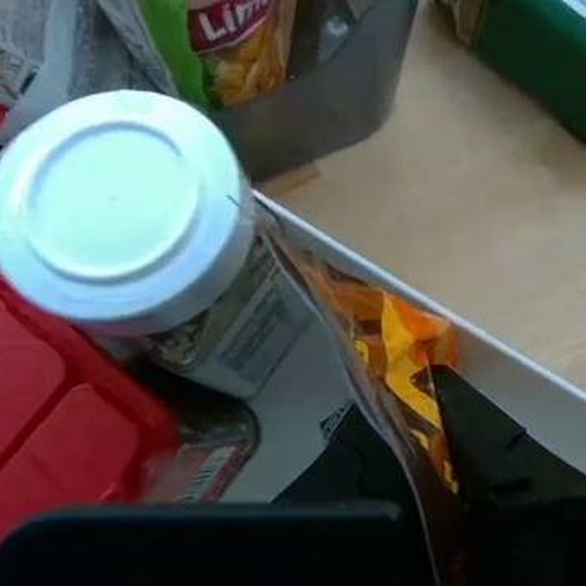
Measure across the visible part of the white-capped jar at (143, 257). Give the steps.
Real size ≈ 4.1 cm
Edge pixels: (105, 334), (211, 123)
Apparent size = √((211 - 105)² + (334 - 123)²) = 236 px
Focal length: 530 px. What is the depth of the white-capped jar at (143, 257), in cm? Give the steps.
Depth = focal length × real size / apparent size = 530 × 4.1 / 236 = 9.2 cm
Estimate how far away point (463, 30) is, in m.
0.211
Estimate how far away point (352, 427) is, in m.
0.078
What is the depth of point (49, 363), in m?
0.109
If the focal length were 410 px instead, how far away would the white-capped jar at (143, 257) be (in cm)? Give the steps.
Depth = focal length × real size / apparent size = 410 × 4.1 / 236 = 7.1 cm
